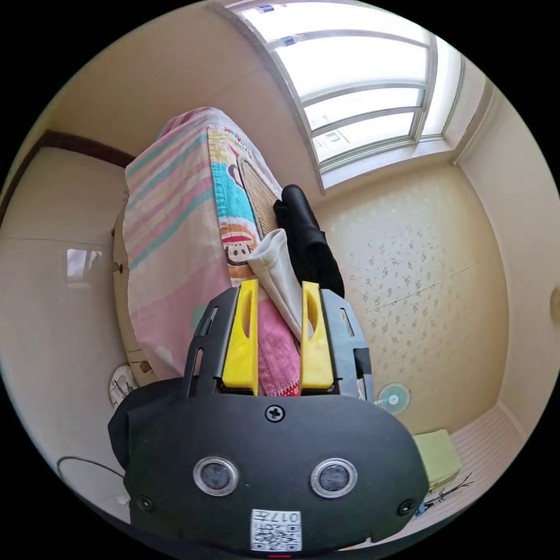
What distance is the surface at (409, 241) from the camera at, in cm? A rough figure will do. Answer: About 149cm
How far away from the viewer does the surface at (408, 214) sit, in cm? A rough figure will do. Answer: About 148cm
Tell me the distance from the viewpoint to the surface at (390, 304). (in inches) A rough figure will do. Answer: About 63in
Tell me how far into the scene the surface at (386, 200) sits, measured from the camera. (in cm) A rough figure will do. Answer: About 158cm
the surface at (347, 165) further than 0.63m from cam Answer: Yep
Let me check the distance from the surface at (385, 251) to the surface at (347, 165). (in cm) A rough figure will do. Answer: About 102cm
